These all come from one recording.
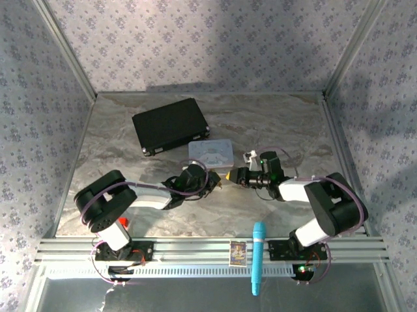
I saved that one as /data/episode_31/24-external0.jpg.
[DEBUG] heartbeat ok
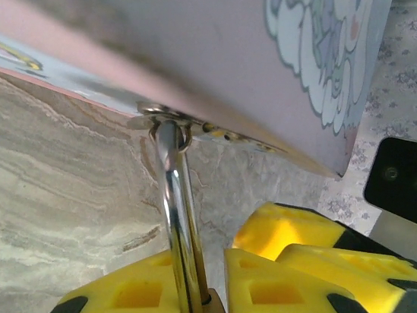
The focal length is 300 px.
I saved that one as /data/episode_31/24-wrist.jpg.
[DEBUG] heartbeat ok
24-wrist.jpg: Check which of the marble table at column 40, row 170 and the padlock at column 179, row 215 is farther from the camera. The marble table.
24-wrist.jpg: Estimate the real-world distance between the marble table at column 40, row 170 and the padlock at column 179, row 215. Approx. 5.7cm.
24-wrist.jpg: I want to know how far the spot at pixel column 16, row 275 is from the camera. Approx. 9.3cm.
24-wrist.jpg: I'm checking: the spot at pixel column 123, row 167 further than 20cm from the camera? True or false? False.
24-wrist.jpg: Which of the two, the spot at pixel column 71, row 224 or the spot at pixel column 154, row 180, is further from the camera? The spot at pixel column 154, row 180.
